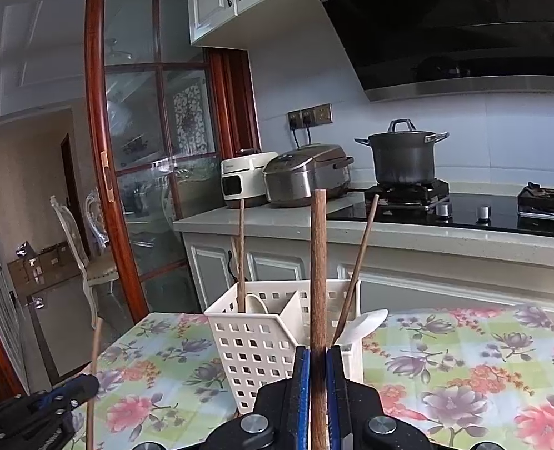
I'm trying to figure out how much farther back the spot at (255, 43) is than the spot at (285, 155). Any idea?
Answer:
Roughly 0.32 m
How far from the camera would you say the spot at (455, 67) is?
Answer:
Roughly 0.93 m
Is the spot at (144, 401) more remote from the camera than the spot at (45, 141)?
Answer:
No
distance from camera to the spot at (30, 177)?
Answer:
Roughly 4.60 m
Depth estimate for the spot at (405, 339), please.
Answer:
Roughly 0.47 m
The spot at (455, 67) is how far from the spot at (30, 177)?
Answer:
Roughly 5.95 m
